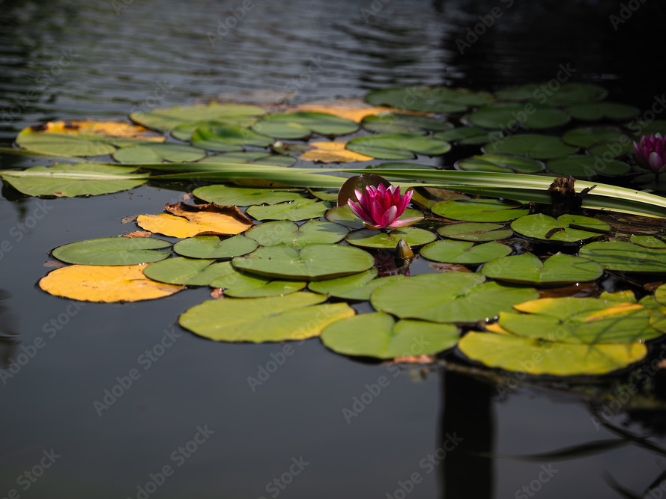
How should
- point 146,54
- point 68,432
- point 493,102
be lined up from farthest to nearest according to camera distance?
1. point 146,54
2. point 493,102
3. point 68,432

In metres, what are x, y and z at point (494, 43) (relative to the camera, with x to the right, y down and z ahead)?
(1.85, -2.37, 6.28)

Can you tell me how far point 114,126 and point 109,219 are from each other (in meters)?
1.33

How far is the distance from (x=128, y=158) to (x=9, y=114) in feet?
4.43

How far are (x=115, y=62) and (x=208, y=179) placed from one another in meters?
3.08

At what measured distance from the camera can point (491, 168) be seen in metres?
2.68

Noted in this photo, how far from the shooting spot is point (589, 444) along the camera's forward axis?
1223 mm

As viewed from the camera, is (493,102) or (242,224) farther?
(493,102)

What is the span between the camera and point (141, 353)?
1515 millimetres

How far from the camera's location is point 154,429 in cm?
129

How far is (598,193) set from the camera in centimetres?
222

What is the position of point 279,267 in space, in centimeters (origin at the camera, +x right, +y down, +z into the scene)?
(-18, 6, 182)

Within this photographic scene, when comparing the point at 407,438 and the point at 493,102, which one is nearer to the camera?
the point at 407,438

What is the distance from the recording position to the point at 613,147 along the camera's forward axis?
2.92 metres

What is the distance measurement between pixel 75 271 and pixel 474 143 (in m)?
2.18

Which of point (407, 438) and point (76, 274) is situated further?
point (76, 274)

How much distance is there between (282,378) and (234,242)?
72 cm

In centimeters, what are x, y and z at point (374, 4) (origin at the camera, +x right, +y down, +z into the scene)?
(71, -417, 927)

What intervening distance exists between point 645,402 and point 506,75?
13.0ft

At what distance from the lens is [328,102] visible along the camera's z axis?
13.1 feet

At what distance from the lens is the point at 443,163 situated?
2843 mm

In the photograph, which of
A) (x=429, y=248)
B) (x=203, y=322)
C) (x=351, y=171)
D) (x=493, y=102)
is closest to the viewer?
(x=203, y=322)

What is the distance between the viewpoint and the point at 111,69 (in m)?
4.76
